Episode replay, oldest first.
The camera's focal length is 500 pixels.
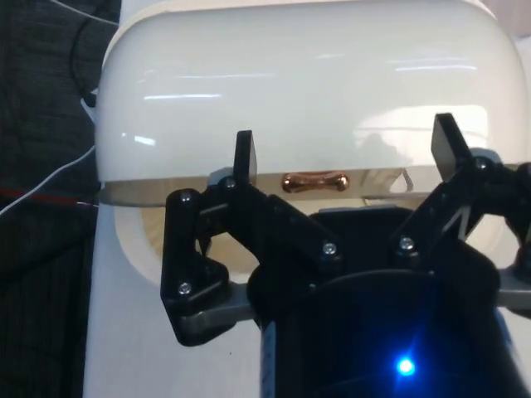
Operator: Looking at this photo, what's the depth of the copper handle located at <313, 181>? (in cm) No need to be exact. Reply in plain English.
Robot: The copper handle located at <313, 181> lies at roughly 32 cm from the camera.
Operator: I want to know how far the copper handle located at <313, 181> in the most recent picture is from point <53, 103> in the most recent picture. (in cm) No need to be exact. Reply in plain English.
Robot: The 3D distance between the copper handle located at <313, 181> in the most recent picture and point <53, 103> in the most recent picture comes to 130 cm.
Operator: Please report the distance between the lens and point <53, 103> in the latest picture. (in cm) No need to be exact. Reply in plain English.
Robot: Along the camera's viewing axis, point <53, 103> in the latest picture is 142 cm out.
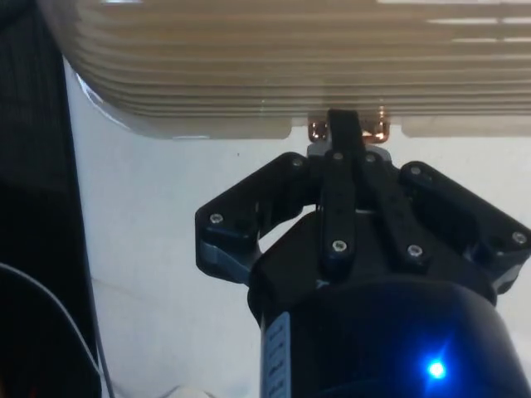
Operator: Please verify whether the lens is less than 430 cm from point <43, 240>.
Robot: yes
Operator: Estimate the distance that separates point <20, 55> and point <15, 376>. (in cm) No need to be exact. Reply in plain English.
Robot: The distance separating point <20, 55> and point <15, 376> is roughly 82 cm.
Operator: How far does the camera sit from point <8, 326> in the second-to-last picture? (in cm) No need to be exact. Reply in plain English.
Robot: The picture puts point <8, 326> in the second-to-last picture at a depth of 150 cm.
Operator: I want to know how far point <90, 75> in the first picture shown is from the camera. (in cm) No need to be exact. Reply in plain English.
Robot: The z-distance from the camera to point <90, 75> in the first picture shown is 139 cm.
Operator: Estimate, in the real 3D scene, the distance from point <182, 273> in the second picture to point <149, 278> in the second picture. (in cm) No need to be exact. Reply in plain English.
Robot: Measured point to point, point <182, 273> in the second picture and point <149, 278> in the second picture are 5 cm apart.
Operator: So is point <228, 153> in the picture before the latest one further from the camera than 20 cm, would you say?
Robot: yes
